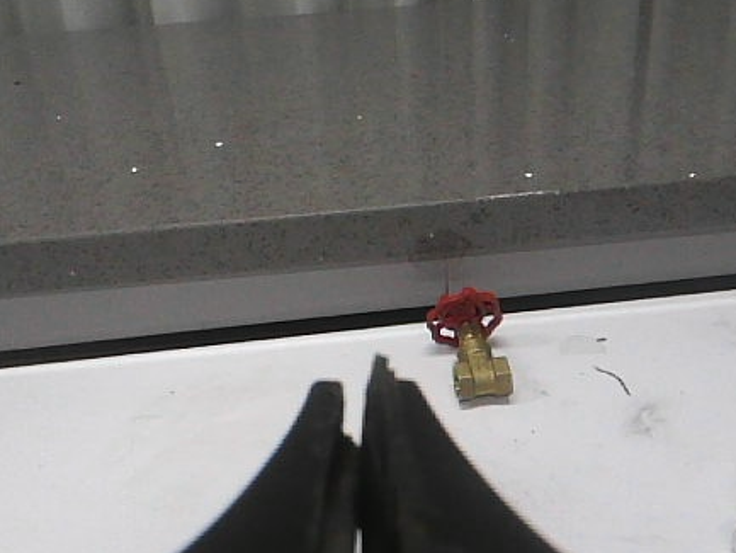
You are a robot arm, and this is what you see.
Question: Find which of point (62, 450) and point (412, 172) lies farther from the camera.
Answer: point (412, 172)

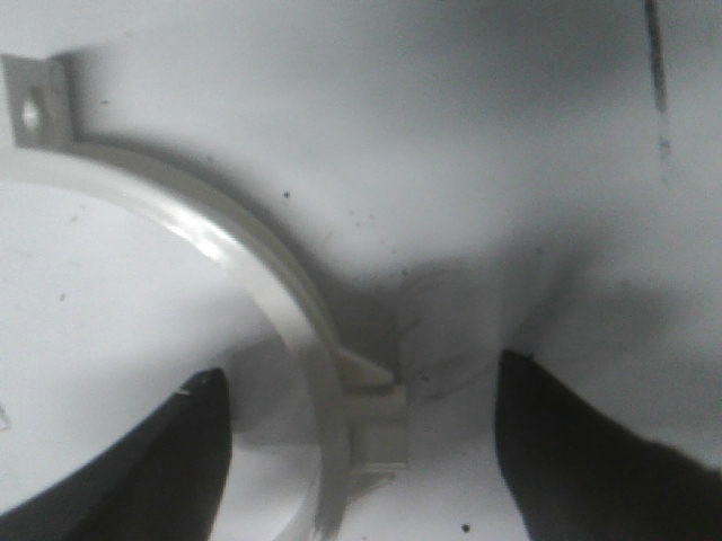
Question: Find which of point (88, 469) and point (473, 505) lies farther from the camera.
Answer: point (473, 505)

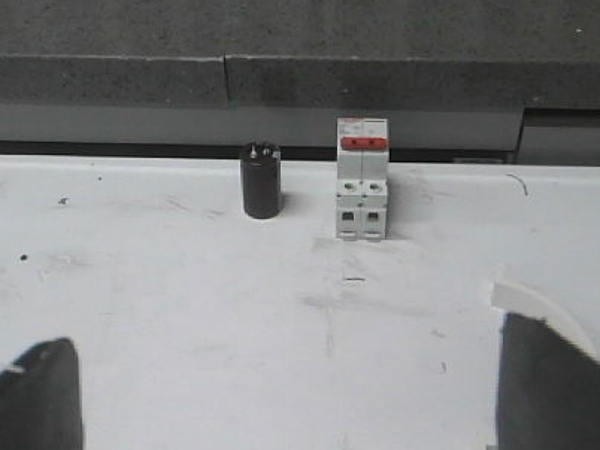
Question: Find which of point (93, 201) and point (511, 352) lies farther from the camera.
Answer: point (93, 201)

